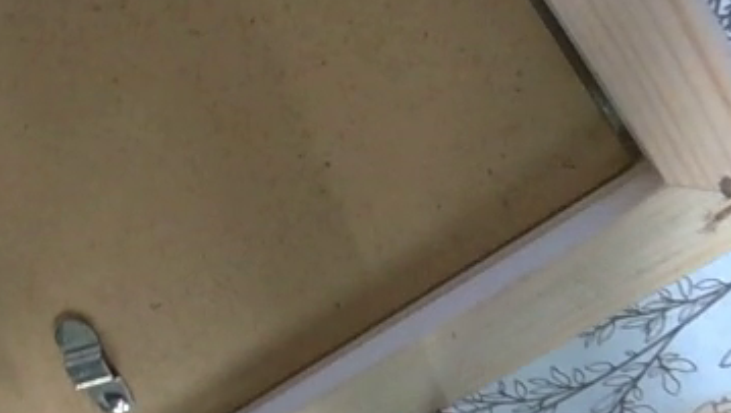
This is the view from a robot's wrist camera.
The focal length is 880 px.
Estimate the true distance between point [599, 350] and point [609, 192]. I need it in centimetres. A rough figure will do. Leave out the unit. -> 3
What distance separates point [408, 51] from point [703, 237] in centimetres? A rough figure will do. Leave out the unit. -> 6
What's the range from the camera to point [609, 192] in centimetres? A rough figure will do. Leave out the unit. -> 15
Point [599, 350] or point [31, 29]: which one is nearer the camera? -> point [31, 29]
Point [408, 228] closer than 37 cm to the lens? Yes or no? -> yes
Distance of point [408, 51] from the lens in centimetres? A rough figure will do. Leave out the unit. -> 14
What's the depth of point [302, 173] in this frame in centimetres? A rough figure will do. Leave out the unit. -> 15
